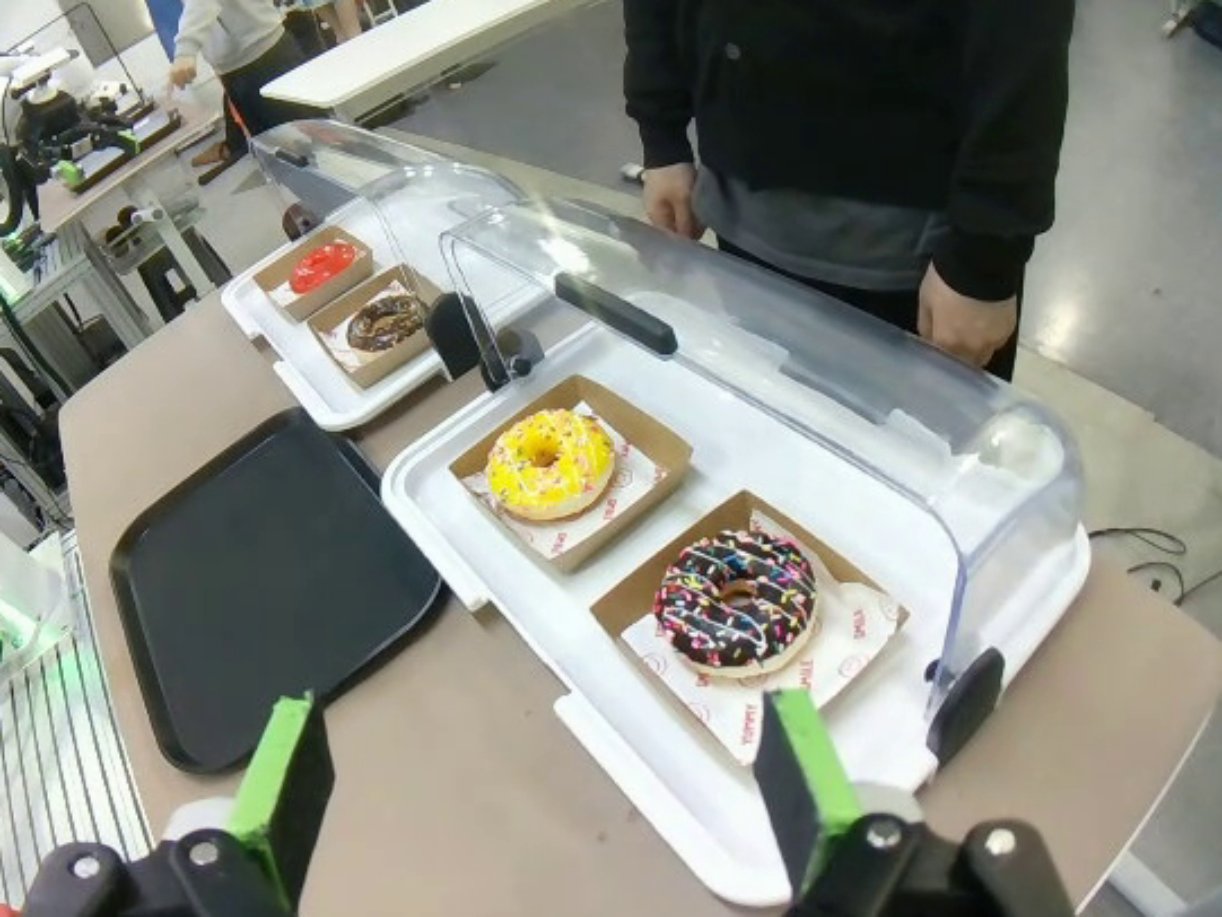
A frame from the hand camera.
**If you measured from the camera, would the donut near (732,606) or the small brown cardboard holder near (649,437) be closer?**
the donut

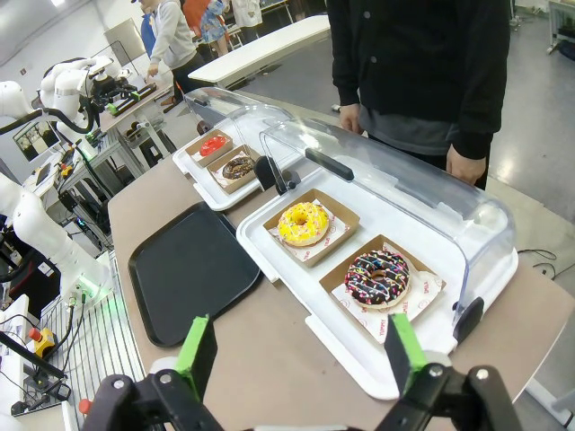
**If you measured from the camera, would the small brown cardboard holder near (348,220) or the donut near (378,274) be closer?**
the donut

